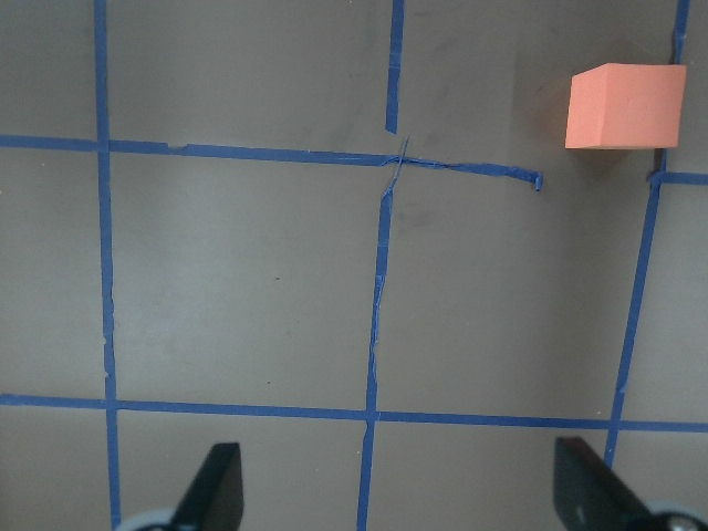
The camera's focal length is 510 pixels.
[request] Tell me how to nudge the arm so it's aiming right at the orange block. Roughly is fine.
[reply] 18 centimeters right and 15 centimeters up
